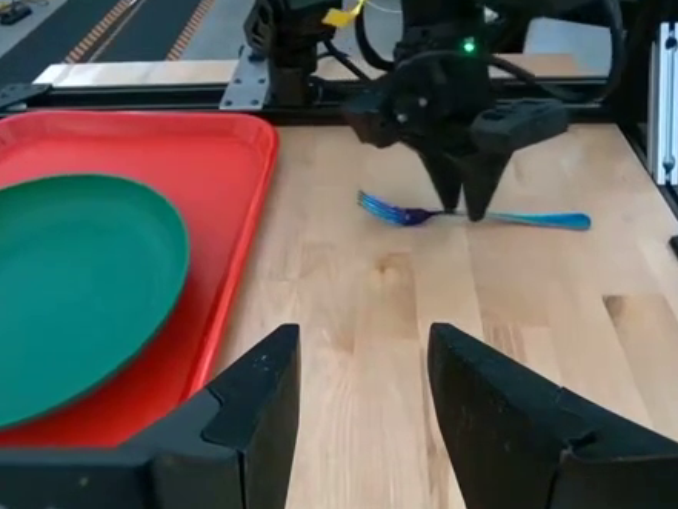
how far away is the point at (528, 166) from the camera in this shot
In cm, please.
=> 49.9 centimetres
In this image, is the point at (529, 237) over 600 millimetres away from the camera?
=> no
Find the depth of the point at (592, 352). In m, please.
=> 0.347 metres
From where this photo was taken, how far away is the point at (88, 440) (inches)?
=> 12.2 inches
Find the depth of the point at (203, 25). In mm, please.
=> 3214 millimetres
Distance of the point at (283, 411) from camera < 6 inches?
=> yes
